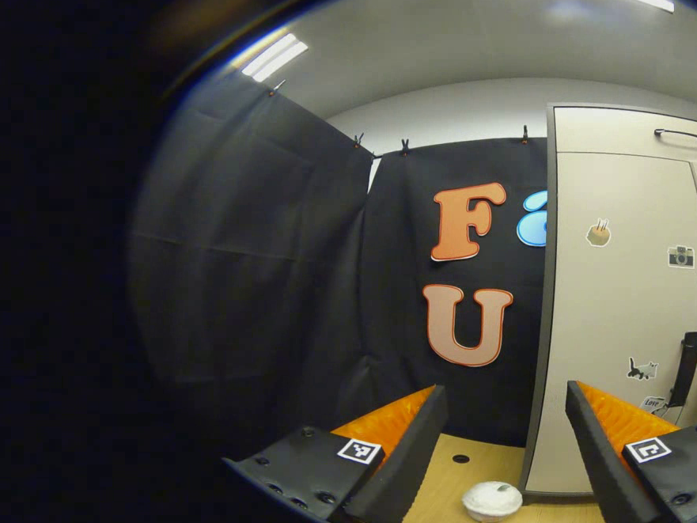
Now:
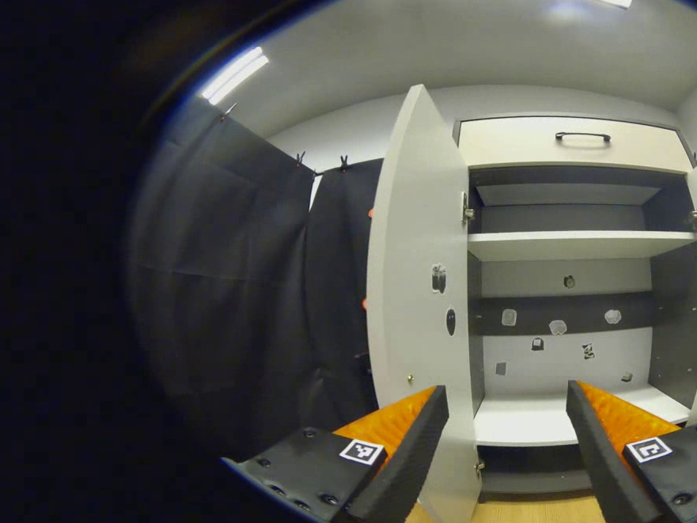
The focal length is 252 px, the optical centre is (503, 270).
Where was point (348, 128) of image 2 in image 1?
[414, 112]
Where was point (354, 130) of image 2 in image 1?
[420, 114]
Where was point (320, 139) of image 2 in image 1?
[384, 121]
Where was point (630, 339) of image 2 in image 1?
hidden
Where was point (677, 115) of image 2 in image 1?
out of view
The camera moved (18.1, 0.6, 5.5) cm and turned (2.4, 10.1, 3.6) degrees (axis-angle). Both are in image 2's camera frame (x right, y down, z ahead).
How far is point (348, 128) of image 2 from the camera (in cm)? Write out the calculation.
Match in image 1: (414, 112)
Lens distortion: too large to triangulate
Depth ~ 140.6 cm
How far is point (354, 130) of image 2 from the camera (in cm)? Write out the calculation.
Match in image 1: (420, 114)
Lens distortion: too large to triangulate
Depth ~ 140.6 cm
